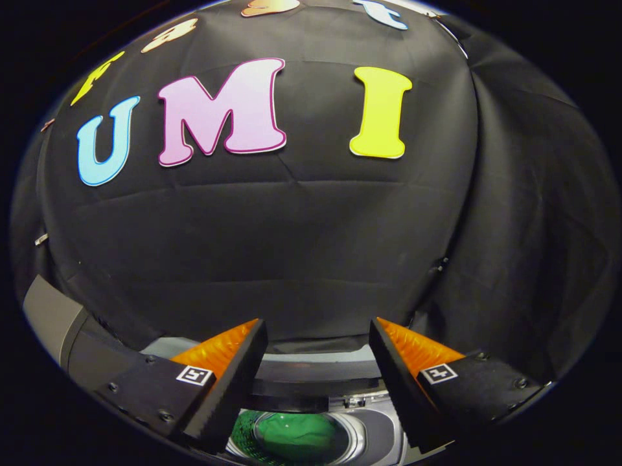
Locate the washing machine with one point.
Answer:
(373,430)

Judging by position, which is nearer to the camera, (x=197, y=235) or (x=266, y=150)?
(x=266, y=150)

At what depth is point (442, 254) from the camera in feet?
2.234

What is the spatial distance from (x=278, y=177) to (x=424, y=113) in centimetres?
49.0

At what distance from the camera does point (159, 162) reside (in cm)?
45.0

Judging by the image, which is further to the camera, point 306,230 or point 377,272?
point 377,272

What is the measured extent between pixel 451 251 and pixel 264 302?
730mm

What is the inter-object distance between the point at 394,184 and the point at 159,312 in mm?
1113

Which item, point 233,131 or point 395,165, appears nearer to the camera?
point 233,131

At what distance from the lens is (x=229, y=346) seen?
101 mm

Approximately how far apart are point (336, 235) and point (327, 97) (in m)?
0.452

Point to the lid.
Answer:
(315, 388)

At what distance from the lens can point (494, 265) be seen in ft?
1.482

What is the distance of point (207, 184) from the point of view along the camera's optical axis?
0.505 m

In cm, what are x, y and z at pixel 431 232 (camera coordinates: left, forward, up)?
(-41.3, 63.6, 0.3)

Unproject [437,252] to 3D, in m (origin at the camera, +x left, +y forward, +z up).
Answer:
(-0.470, 0.676, -0.083)

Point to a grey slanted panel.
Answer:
[53, 317]

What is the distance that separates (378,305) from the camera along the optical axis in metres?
0.763

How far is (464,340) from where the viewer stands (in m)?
0.484

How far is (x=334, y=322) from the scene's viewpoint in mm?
777
